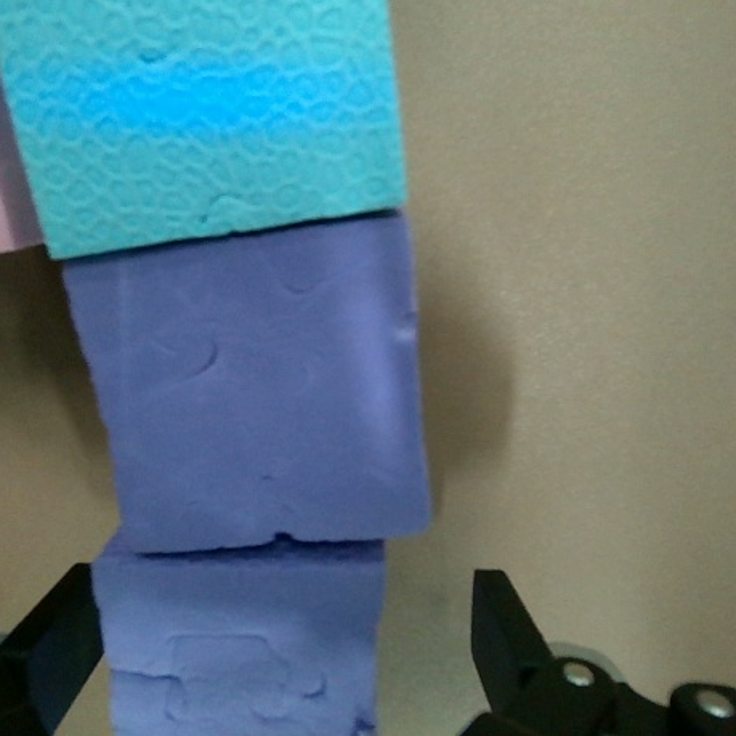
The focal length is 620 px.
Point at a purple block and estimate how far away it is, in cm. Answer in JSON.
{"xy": [252, 358], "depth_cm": 10.8}
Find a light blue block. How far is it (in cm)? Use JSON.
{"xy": [188, 106], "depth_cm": 9.2}
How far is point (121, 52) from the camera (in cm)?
9.0
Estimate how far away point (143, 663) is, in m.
0.128
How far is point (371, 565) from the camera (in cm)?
11.9
